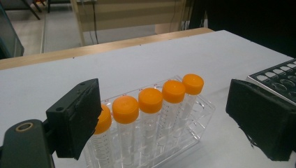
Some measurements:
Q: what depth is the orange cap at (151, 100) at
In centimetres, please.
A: It's 12.3 cm away.
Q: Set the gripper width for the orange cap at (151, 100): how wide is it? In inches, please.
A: About 0.8 in.
